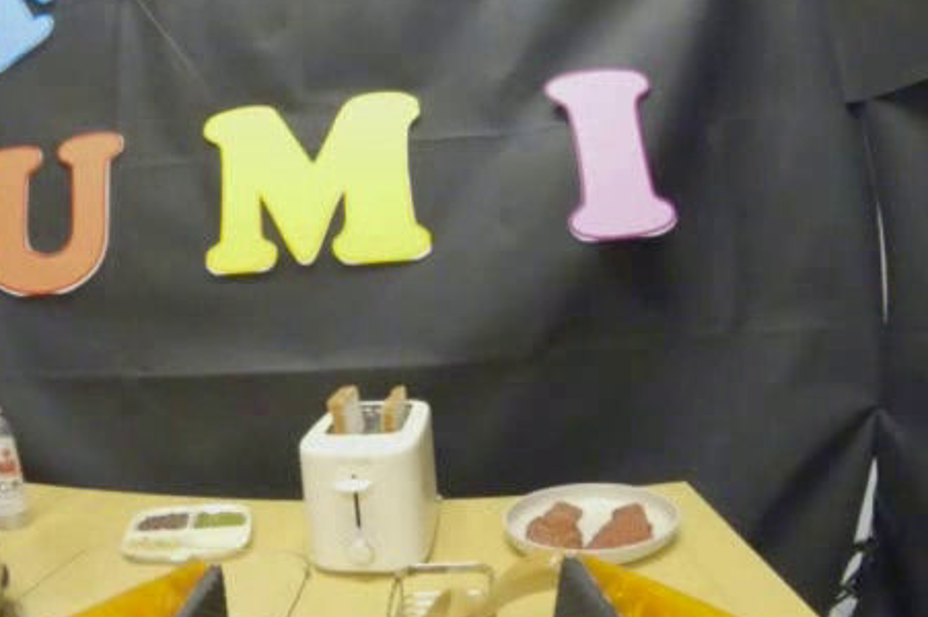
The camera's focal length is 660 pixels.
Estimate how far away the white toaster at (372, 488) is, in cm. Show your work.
Real size: about 13.1 cm
Edge pixels: (303, 496), (434, 482)
Size in pixels = sqrt((434 - 303)^2 + (496 - 482)^2) = 132 px
Distance from the camera = focal length * real size / size in pixels = 660 * 13.1 / 132 = 65.5 cm
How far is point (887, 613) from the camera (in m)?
0.780
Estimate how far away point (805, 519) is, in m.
0.901
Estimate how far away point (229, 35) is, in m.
1.011
